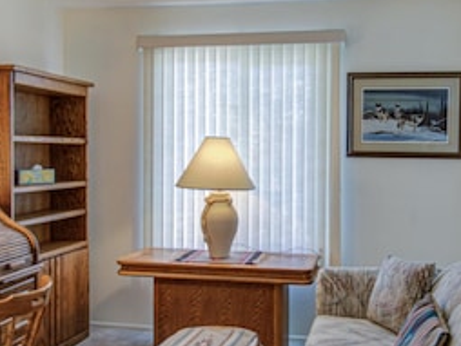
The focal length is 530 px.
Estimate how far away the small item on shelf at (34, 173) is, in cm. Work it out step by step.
Edge pixels: (17, 176), (55, 173)
Real size ≈ 25.3 cm
Size in the image = √((55 − 17)² + (176 − 173)²) = 38 px
Distance = focal length × real size ÷ size in the image = 530 × 25.3 ÷ 38 = 352.9 cm
